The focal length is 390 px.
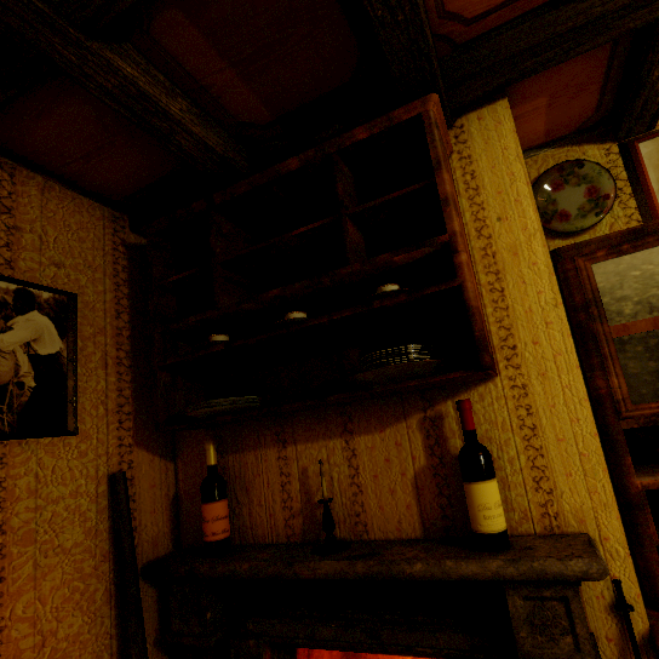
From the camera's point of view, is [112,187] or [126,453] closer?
[126,453]

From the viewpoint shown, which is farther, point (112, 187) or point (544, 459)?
point (112, 187)

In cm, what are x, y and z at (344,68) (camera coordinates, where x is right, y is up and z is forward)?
(6, 94, 145)

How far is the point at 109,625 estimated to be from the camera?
59.2 inches

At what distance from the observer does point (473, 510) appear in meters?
1.18

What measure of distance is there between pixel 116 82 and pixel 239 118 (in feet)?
1.49

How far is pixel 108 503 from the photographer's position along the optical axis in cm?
163

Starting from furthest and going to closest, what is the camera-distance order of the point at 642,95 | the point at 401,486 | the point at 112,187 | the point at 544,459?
the point at 112,187 → the point at 642,95 → the point at 401,486 → the point at 544,459

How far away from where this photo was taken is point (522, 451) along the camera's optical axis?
127 centimetres

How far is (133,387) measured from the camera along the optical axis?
1.87m

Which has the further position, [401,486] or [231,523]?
[231,523]

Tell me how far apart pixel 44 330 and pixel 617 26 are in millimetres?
2309

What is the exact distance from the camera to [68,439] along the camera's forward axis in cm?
156

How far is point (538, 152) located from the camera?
1.98m

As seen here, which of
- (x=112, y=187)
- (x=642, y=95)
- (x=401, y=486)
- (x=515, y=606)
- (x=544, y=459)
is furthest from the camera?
(x=112, y=187)

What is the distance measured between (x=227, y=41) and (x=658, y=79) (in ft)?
5.29

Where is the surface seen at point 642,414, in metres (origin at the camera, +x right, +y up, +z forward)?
(1.05, -0.29, 1.22)

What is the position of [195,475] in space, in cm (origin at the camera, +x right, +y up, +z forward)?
(-64, -72, 189)

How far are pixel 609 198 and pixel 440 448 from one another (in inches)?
56.1

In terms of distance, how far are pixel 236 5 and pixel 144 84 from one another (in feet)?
1.23

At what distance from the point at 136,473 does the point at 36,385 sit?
55 cm

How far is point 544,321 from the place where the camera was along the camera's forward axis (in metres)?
1.32

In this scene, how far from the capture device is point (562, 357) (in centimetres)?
127
